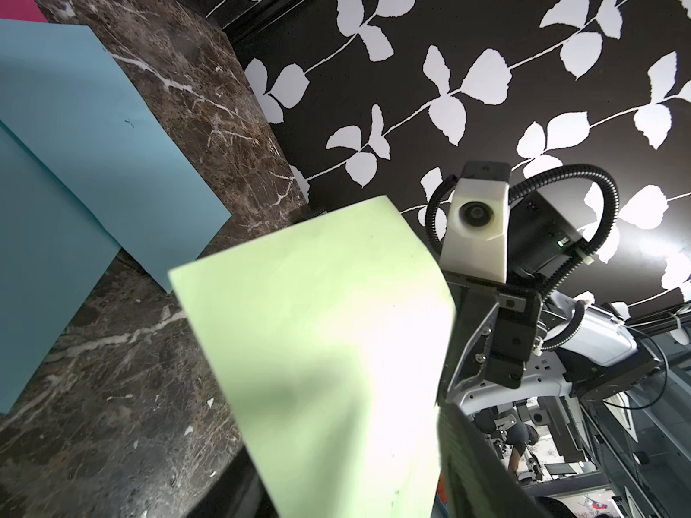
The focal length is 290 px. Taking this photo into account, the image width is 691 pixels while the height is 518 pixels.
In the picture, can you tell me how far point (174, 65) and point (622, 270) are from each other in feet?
3.33

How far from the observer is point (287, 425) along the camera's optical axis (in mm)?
74

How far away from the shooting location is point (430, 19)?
0.60 meters

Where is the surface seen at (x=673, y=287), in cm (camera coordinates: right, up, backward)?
(83.0, -6.8, -69.5)

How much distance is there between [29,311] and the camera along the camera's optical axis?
0.592 ft

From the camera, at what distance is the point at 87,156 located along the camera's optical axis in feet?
0.80

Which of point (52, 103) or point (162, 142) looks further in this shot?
point (162, 142)

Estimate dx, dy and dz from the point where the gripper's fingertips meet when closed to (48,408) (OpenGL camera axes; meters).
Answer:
(-0.172, -0.031, -0.078)

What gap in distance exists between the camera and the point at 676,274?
0.68 meters

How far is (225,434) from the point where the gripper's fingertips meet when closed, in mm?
229

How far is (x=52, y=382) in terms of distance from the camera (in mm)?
179

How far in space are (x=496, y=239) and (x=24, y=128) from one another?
0.33 metres

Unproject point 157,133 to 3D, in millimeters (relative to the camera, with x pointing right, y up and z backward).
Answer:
(-204, 129, -325)

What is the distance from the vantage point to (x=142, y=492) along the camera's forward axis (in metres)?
0.20

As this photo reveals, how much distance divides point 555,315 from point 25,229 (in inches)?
17.45

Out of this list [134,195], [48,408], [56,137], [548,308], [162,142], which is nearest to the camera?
[48,408]

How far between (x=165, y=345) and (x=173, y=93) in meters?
0.30

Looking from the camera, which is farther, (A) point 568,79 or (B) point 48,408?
(A) point 568,79

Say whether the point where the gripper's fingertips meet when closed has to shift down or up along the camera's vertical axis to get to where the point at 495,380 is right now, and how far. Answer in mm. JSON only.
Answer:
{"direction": "down", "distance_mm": 29}

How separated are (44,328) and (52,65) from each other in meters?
0.20

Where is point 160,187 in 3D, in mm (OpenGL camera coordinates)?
(-186, 67, -301)

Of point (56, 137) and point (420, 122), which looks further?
point (420, 122)

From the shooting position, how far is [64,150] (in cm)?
22.9

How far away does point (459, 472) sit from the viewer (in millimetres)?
78

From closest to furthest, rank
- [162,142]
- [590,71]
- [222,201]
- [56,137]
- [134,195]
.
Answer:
[56,137] < [134,195] < [162,142] < [222,201] < [590,71]

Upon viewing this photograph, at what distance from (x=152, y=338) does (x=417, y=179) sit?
62.8 centimetres

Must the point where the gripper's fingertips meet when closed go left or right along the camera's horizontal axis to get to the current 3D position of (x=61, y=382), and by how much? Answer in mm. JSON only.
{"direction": "left", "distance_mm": 174}
